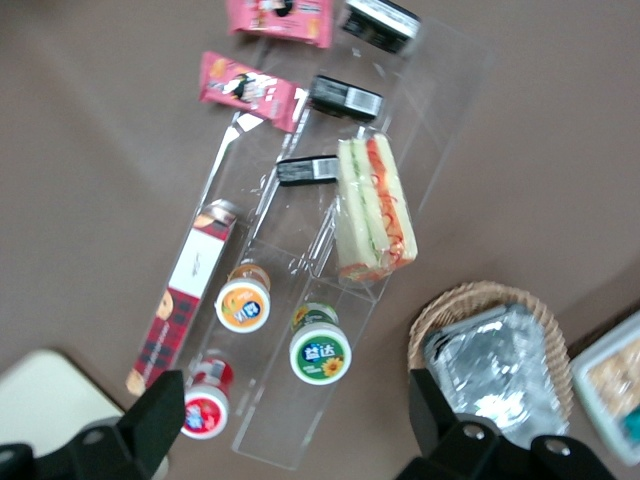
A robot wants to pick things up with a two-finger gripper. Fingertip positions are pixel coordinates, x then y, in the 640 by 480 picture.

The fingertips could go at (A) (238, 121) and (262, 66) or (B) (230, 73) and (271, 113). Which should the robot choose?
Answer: A

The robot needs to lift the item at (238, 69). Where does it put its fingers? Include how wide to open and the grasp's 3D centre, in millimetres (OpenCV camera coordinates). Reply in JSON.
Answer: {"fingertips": [[243, 121], [259, 66]], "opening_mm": 69, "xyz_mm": [-92, -184, 481]}

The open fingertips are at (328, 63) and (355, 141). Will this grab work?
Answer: No

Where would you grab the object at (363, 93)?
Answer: [[335, 127], [348, 79]]

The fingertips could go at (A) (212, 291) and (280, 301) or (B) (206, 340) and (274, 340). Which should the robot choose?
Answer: A

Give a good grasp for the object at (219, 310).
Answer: [[213, 286], [278, 308]]

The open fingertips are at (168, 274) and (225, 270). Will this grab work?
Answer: No

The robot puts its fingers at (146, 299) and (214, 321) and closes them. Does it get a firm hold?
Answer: Yes

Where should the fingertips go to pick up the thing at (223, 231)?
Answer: [[160, 291], [208, 311]]

